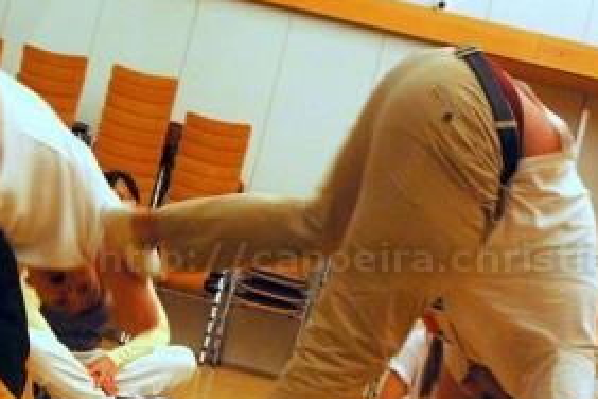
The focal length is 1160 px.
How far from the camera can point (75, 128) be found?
23.5 ft

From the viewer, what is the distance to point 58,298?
8.00 ft

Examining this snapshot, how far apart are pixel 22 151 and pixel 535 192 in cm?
92

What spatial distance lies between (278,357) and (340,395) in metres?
5.54

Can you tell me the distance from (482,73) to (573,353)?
1.73 ft

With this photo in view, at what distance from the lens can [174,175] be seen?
6837mm

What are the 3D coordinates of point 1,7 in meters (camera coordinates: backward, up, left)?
(-8.12, 1.35, 2.10)

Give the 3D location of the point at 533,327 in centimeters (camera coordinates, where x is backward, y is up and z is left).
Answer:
(-213, -23, -42)

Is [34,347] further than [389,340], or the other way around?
[34,347]

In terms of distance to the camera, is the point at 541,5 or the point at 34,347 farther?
the point at 541,5

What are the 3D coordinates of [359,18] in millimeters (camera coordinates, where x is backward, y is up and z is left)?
(-7916, 1216, -401)

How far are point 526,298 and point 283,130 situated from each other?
588 centimetres

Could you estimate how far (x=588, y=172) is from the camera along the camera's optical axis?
813cm

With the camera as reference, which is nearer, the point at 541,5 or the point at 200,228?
the point at 200,228

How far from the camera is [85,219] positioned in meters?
2.16

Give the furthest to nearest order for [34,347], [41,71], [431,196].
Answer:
[41,71]
[34,347]
[431,196]

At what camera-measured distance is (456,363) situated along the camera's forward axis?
237 centimetres

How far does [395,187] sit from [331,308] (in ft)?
0.79

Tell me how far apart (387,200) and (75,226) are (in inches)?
23.3

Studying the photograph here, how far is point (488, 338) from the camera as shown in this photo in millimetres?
2194

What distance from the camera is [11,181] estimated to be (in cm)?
209

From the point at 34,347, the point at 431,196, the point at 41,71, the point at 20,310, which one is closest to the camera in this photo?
the point at 431,196

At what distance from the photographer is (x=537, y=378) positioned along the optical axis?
2121 mm
